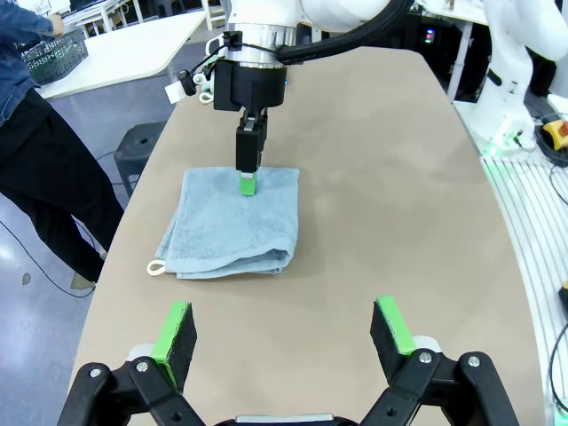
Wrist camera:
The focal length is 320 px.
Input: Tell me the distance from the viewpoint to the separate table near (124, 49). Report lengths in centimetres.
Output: Roughly 97.4 cm.
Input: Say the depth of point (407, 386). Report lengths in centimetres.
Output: Roughly 7.8 cm.
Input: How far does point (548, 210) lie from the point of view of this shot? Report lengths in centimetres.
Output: Roughly 58.5 cm.
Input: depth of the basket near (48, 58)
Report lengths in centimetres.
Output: Roughly 84.9 cm.
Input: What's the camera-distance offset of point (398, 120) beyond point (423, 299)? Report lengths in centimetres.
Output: Roughly 21.0 cm.
